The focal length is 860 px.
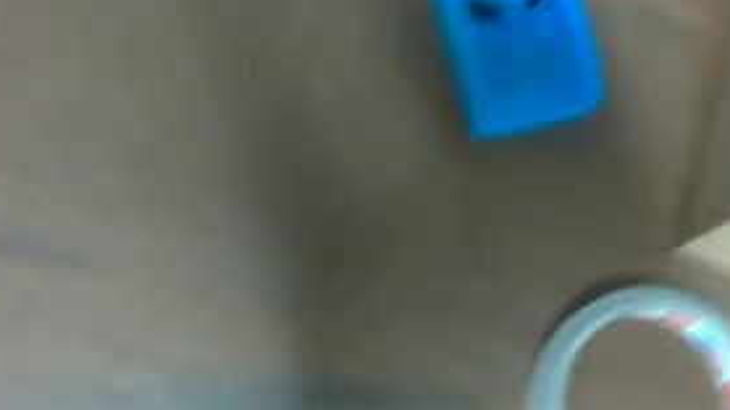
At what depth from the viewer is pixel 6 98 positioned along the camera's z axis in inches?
12.89

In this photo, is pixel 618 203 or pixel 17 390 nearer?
pixel 17 390

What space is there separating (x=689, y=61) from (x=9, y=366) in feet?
0.93

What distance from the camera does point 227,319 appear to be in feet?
1.03

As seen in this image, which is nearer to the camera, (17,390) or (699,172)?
(17,390)

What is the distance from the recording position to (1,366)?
0.30 meters

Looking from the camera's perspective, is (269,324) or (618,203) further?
(618,203)

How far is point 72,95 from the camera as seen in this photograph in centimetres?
32.9

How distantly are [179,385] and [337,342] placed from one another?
0.175 ft

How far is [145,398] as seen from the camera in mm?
306

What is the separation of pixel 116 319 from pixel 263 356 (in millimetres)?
49

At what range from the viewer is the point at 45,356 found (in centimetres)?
30.7

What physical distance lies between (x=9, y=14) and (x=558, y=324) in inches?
8.91

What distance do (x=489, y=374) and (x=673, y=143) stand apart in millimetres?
126

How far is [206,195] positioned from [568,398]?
0.15 metres

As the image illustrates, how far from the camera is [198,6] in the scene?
1.122 feet

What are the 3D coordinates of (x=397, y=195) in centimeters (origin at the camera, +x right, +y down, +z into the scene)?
(1.4, -0.3, 33.0)

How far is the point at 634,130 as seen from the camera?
1.133 feet

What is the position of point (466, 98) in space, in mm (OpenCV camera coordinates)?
(40, -41, 334)

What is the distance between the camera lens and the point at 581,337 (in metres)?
0.31

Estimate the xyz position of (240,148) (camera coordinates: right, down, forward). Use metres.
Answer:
(-0.043, -0.020, 0.329)
